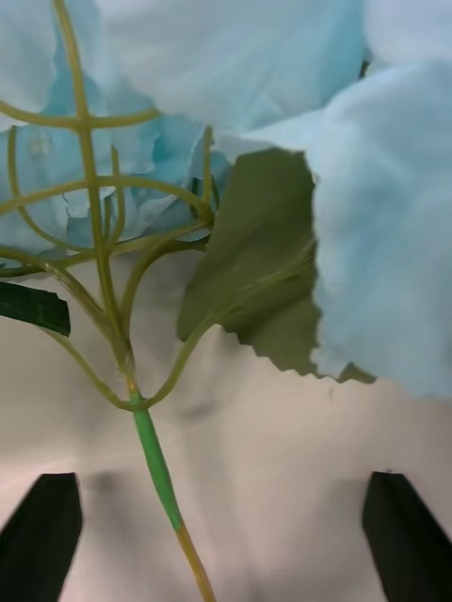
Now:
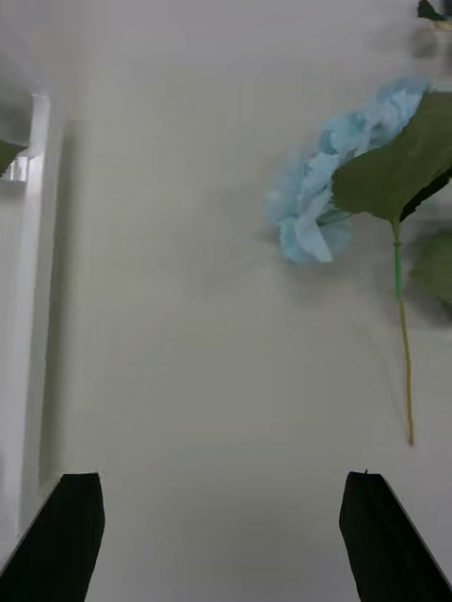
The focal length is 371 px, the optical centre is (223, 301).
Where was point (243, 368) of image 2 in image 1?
out of view
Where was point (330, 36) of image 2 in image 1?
out of view
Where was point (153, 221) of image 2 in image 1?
out of view
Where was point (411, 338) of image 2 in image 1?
out of view
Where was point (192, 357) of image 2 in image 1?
out of view
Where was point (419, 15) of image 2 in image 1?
out of view
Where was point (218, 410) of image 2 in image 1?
out of view
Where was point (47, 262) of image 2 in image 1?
out of view
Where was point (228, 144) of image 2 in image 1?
out of view
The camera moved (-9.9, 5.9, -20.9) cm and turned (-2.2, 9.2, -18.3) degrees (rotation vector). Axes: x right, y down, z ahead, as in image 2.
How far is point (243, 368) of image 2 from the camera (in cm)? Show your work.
Same point in image 1: out of view, so can't triangulate
Estimated depth ≈ 31.0 cm
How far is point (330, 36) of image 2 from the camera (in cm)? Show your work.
Same point in image 1: out of view, so can't triangulate
Estimated depth ≈ 33.6 cm
